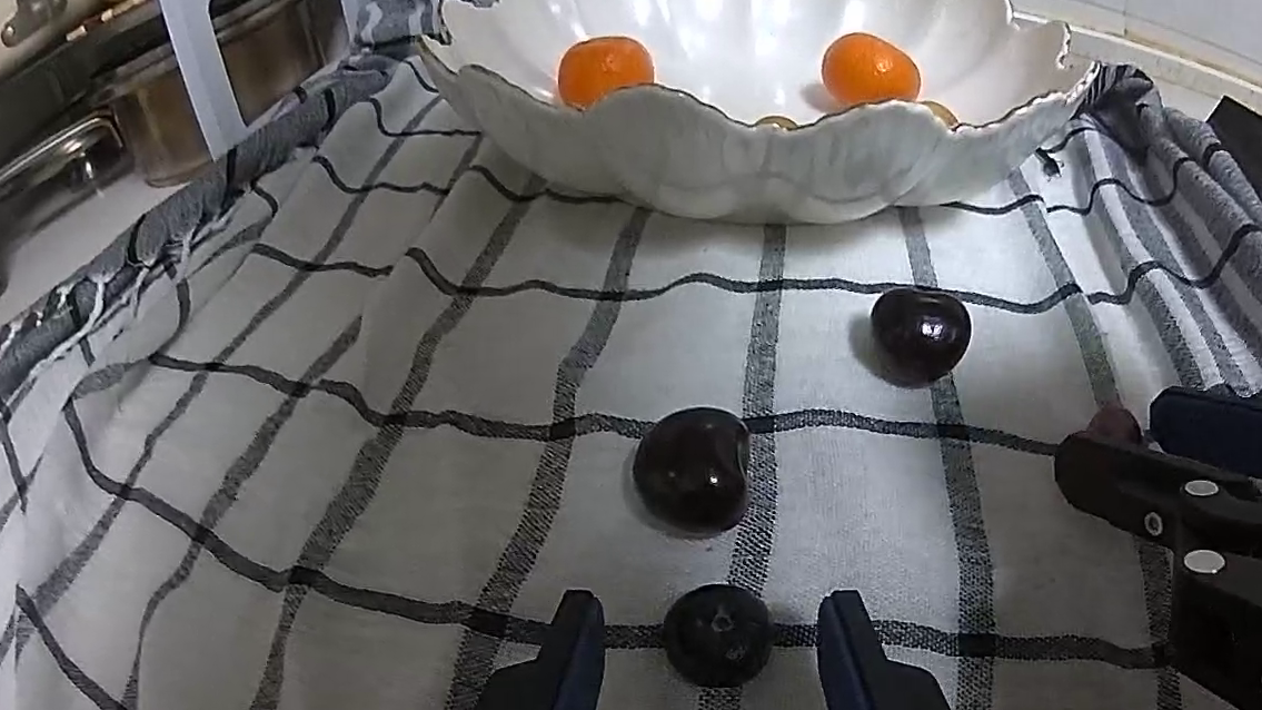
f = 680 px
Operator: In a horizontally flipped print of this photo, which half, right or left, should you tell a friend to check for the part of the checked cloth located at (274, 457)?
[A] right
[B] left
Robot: [A] right
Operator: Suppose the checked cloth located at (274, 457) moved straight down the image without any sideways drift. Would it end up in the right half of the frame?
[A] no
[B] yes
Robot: [A] no
